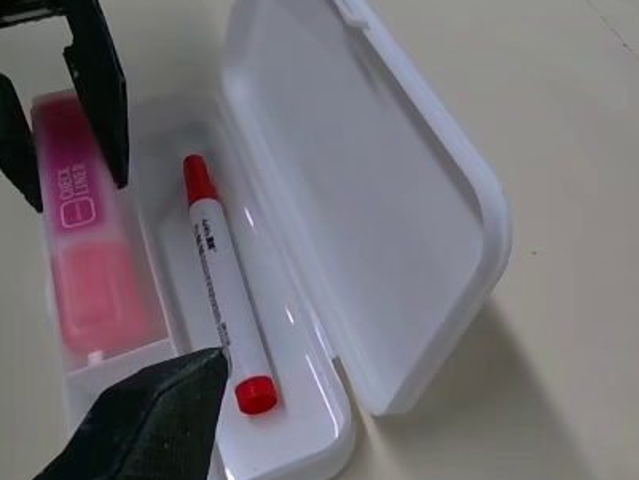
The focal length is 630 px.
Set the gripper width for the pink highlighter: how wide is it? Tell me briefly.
About 2.5 centimeters, judging by the image.
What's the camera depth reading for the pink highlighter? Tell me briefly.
It's 21.0 centimeters away.
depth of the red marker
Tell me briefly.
Looks like 22.8 centimeters.
